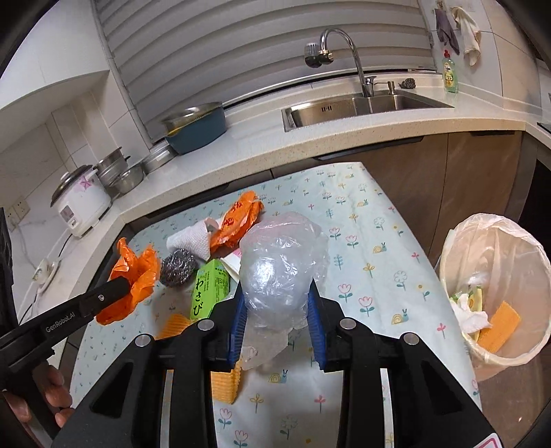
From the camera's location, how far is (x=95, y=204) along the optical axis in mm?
593

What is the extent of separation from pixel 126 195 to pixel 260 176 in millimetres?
606

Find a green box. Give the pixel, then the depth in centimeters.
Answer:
(208, 289), 25.7 centimeters

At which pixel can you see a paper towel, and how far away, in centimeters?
(191,241), 32.0 centimeters

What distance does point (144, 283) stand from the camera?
0.555 ft

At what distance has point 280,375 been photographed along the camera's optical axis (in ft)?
0.583

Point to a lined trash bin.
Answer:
[499, 220]

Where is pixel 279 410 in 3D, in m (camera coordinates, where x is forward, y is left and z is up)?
(0.149, -0.003, -0.168)

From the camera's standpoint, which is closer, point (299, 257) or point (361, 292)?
point (299, 257)

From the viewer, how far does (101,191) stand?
0.630 metres

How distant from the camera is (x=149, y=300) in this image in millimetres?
321

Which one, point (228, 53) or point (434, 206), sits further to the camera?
point (228, 53)

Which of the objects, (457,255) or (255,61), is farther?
(255,61)

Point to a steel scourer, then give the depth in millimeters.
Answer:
(179, 265), 300 millimeters

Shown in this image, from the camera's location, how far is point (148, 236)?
51.6 cm

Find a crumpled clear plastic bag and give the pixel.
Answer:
(282, 261)

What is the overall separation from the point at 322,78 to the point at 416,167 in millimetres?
662

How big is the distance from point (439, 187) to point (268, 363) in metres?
0.659

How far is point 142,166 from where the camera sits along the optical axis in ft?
2.525

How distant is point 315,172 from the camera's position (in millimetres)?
447

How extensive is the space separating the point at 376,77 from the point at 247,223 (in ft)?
3.019

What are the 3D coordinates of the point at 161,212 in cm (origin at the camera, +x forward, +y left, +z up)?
(54.7, 32.9, 5.5)

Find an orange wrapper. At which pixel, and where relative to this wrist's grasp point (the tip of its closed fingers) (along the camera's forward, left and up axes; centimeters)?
(238, 220), offset (21.3, 6.4, 5.4)
